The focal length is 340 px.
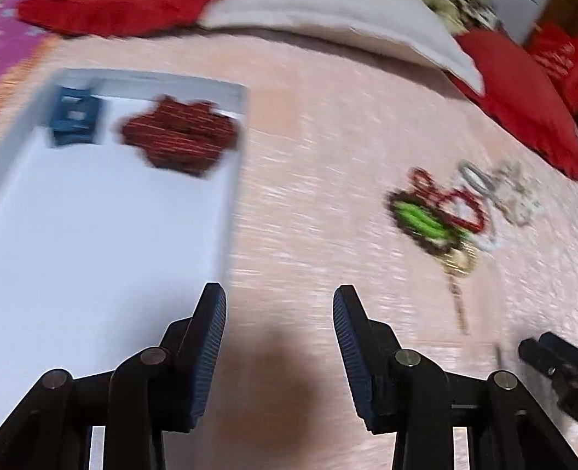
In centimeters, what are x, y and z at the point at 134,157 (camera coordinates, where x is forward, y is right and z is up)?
(25.8, -13.0, 6.4)

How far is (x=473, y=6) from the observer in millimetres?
800

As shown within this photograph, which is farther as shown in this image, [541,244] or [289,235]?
[541,244]

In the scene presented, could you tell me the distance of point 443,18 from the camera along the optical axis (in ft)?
2.69

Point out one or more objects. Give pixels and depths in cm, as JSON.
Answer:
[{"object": "white pillow", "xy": [336, 4], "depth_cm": 38.4}, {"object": "white tray", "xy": [84, 240], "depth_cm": 21.0}, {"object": "pink bedspread", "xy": [336, 119], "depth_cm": 35.7}]

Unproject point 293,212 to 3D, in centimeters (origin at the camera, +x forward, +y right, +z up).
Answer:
(27.6, 0.4, 1.9)

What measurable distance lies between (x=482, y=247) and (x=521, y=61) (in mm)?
490

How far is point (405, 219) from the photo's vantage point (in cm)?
29.9

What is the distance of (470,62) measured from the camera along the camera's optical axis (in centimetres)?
43.0

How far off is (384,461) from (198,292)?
17.5cm

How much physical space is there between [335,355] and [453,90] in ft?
1.59

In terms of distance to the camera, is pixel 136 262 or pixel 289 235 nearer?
pixel 136 262

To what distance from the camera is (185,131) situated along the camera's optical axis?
25.6 centimetres

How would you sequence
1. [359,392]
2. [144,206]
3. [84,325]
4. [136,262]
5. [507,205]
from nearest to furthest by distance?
[359,392], [84,325], [136,262], [144,206], [507,205]

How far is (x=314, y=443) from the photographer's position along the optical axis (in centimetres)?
18.6

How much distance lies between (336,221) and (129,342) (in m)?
0.19

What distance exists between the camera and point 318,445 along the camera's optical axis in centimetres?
18.6

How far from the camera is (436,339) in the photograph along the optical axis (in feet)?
0.81
